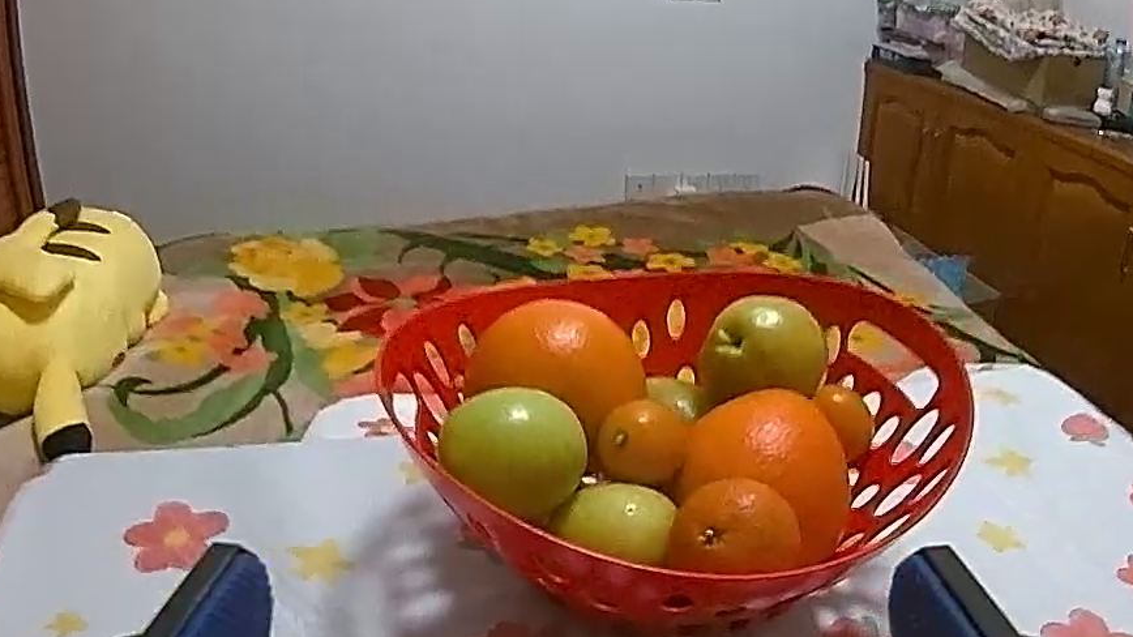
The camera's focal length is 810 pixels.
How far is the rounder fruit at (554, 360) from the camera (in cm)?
33.7
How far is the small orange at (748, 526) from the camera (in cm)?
27.2
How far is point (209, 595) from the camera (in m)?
0.10
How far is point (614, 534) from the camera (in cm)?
27.7
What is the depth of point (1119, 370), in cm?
141.9
